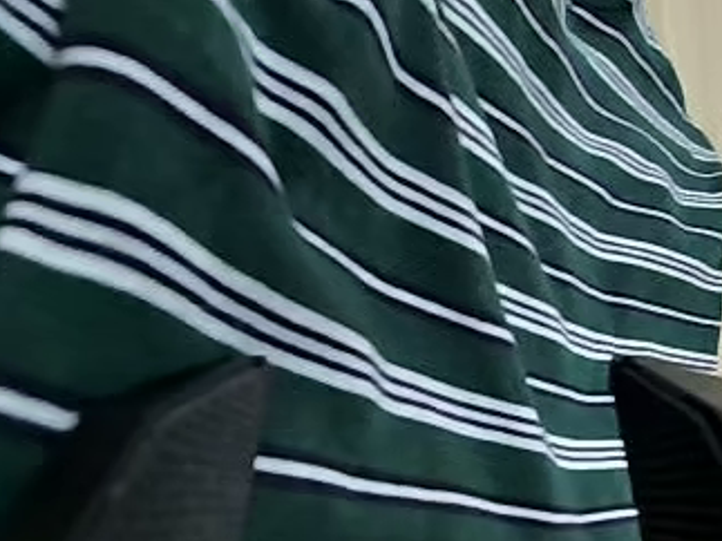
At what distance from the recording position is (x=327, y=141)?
0.156 metres

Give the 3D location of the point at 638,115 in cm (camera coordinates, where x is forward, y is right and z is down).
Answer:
(32.1, 13.0, -7.2)

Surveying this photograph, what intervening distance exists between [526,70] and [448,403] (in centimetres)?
14.7

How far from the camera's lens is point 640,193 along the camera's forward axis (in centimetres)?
30.2

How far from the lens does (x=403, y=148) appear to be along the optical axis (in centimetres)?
16.7

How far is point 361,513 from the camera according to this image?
0.137 m

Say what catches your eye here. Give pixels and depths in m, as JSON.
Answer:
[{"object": "shirt", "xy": [233, 175], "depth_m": 0.125}]

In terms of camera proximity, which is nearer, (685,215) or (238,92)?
(238,92)

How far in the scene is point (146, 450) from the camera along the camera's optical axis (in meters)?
0.070

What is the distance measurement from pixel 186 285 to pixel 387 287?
5.5cm

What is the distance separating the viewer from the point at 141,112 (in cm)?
11.6

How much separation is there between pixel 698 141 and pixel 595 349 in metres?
0.191

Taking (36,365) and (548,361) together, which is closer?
(36,365)

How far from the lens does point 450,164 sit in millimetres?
174

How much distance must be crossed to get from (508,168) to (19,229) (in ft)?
0.575

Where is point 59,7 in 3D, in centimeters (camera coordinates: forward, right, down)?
(11.8, -5.0, -4.3)

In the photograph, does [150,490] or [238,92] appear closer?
[150,490]

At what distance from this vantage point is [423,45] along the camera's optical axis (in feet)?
0.587
